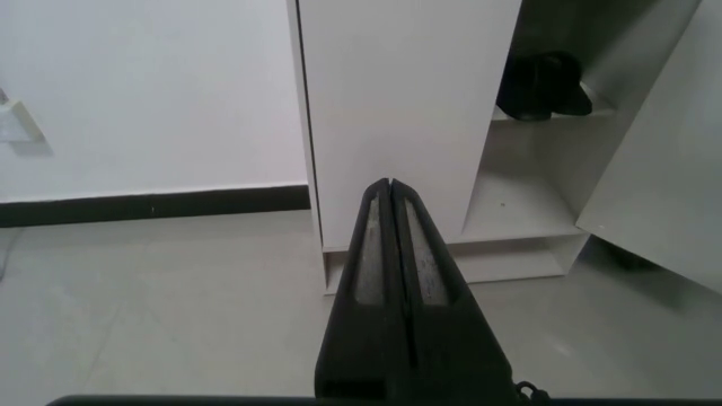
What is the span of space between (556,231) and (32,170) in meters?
0.940

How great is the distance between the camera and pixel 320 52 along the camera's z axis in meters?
0.355

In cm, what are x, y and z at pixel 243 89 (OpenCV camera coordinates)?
(-19.6, -19.9, 62.3)

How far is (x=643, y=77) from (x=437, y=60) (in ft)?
0.969

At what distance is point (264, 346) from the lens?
58.2cm

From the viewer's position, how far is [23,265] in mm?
696

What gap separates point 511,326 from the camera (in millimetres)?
612

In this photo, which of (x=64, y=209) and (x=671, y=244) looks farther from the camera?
(x=64, y=209)

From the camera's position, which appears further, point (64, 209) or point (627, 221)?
point (64, 209)

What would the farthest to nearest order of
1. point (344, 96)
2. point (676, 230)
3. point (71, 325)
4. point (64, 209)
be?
point (64, 209) > point (71, 325) > point (676, 230) > point (344, 96)

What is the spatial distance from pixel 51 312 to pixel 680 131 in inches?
38.24

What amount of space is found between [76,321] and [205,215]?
284 mm

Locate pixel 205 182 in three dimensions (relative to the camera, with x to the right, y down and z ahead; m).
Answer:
(-0.306, -0.050, 0.737)

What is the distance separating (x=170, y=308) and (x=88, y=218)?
1.001ft

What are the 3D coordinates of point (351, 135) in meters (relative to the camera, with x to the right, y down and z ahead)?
(-0.009, -0.081, 0.422)

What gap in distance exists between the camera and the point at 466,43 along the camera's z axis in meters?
0.371

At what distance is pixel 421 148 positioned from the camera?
44.8 centimetres

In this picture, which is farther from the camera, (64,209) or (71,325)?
(64,209)

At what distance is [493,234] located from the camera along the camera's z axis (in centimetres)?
59.4

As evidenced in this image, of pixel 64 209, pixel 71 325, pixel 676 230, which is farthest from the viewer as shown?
pixel 64 209

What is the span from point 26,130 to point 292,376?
602mm

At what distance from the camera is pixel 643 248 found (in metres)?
0.541

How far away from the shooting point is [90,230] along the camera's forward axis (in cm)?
75.5
